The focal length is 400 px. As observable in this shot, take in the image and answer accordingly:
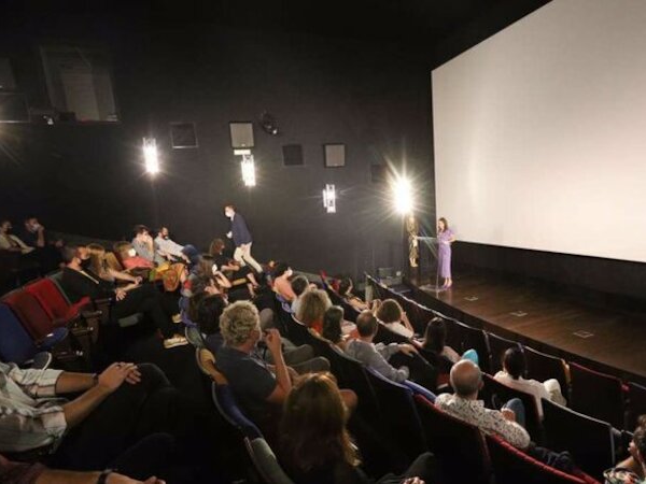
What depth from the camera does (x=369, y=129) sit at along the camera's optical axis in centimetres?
881

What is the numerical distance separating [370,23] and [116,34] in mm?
4515

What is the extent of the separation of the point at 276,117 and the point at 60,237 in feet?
14.4

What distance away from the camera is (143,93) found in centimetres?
730

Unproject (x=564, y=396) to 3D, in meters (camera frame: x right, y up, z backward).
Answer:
(1.88, -1.20, -2.92)

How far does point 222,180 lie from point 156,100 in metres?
1.75

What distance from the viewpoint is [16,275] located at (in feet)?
21.3

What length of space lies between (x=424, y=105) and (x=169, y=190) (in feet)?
19.1

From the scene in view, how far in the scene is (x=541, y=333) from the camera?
4.53m

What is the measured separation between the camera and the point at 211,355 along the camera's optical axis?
2468mm

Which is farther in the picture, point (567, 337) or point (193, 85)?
point (193, 85)

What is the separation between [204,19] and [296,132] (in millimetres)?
2552

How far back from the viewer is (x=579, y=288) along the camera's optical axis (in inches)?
226

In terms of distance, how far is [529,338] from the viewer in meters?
4.44

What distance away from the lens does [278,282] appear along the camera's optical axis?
15.2 ft

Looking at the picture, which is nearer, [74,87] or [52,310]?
[52,310]

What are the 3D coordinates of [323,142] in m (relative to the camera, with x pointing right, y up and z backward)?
(0.04, 2.13, -8.52)

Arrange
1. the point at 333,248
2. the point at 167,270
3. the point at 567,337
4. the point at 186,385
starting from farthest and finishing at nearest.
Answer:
the point at 333,248 → the point at 167,270 → the point at 567,337 → the point at 186,385

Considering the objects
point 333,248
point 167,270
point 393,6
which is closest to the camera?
point 167,270

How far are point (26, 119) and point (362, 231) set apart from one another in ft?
20.5

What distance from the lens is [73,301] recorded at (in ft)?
15.7

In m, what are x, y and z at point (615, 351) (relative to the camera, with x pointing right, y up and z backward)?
(3.04, -1.14, -3.86)
